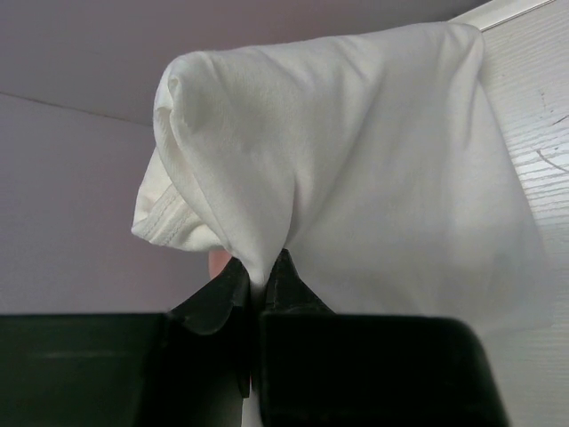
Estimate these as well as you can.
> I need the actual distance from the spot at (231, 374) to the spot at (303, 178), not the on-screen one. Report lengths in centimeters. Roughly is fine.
Approximately 10 centimeters.
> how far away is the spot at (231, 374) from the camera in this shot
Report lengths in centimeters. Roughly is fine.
Approximately 7 centimeters.
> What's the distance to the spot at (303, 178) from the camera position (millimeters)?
Approximately 154 millimeters.
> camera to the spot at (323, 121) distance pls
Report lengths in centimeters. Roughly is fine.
Approximately 15 centimeters.
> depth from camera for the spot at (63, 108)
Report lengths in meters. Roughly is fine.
Approximately 0.34 meters.
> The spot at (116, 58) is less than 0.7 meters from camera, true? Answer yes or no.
Yes.
